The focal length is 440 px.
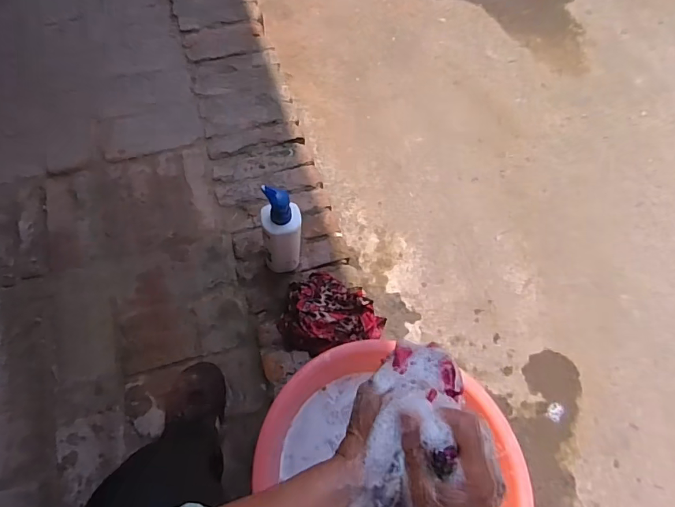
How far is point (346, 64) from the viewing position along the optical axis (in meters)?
1.21

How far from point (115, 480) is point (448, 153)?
987mm

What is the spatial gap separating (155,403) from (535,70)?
1.27 meters

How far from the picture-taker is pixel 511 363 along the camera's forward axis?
3.099 ft

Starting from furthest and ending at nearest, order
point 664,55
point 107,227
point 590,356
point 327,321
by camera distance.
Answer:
point 664,55
point 590,356
point 107,227
point 327,321

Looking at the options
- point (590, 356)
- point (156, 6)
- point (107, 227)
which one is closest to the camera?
point (107, 227)

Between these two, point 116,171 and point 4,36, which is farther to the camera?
point 4,36

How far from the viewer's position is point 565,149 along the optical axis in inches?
46.08

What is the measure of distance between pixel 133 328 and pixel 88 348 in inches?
3.42

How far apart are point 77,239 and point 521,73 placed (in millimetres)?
1205

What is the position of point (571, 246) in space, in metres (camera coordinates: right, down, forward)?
(0.507, -0.020, 1.062)

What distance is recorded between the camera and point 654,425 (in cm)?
93.3

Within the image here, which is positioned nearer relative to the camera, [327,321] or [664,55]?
[327,321]

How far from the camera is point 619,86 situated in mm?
1285

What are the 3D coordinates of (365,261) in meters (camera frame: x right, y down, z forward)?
(0.054, 0.013, 0.987)

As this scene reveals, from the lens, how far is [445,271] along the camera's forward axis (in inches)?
39.76

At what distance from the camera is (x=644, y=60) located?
132.3cm

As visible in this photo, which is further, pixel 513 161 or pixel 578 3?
pixel 578 3

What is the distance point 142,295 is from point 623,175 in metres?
1.15

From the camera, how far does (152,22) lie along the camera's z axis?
1.09 m

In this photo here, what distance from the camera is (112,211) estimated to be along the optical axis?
88.7 cm

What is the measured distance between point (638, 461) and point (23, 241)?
1.24 metres

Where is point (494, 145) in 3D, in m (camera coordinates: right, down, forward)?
(0.378, -0.271, 1.145)
